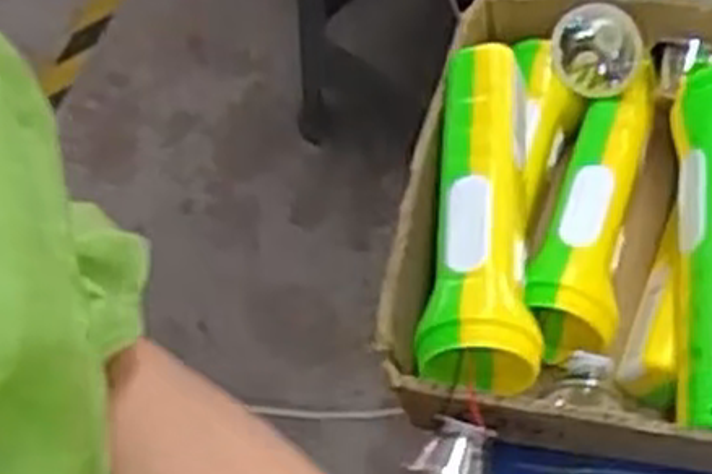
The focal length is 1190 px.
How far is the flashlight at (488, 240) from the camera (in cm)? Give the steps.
Edge pixels: (510, 47), (470, 389)
Real size ≈ 14.9 cm
Size in the image = √((510 - 470)² + (389 - 47)²) = 344 px
Distance = focal length · real size / size in the image = 1190 · 14.9 / 344 = 51.5 cm
